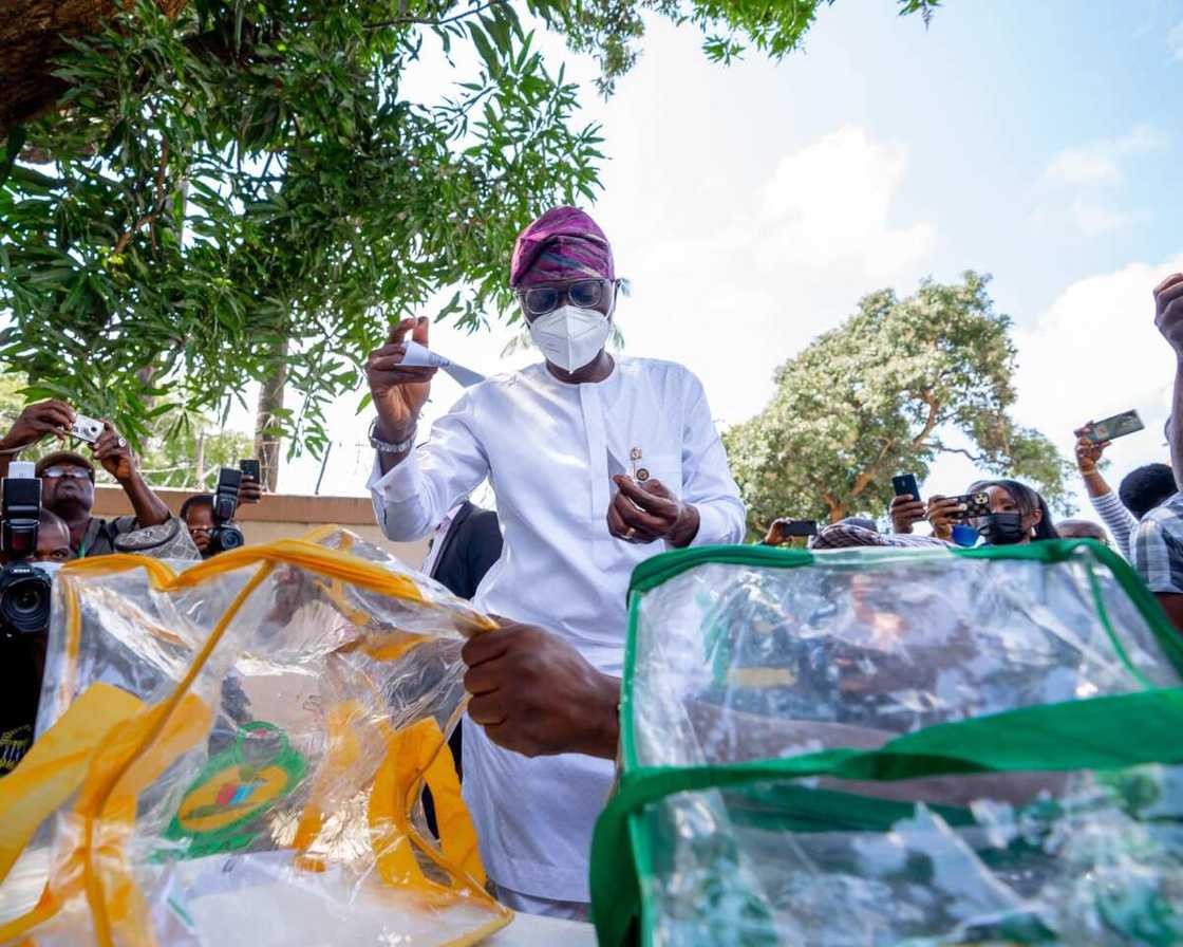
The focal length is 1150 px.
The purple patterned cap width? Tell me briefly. Something like 0.17 metres.
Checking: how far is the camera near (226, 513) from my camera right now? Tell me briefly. Somewhere near 3.01 metres.
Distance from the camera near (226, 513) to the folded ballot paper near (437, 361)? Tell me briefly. ~1.36 metres
